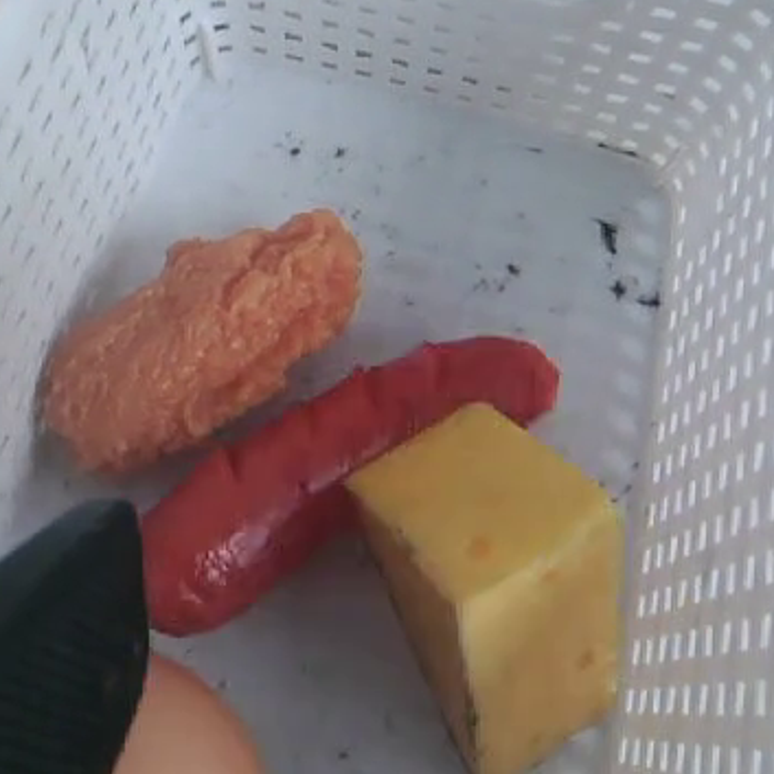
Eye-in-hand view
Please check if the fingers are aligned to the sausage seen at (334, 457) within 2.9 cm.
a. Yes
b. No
b.
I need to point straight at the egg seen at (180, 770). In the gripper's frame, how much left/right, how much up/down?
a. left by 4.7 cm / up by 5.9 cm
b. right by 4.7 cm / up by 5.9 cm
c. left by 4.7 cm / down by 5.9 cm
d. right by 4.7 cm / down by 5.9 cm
c.
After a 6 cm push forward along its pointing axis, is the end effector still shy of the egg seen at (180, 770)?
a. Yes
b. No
b.
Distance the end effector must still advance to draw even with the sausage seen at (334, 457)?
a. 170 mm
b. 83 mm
b.
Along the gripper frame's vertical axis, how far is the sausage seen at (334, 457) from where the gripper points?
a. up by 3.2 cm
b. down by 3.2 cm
b.
